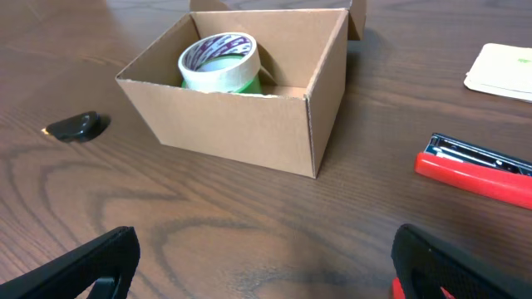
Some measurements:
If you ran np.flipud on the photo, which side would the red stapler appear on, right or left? right
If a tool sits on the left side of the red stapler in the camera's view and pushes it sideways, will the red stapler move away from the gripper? yes
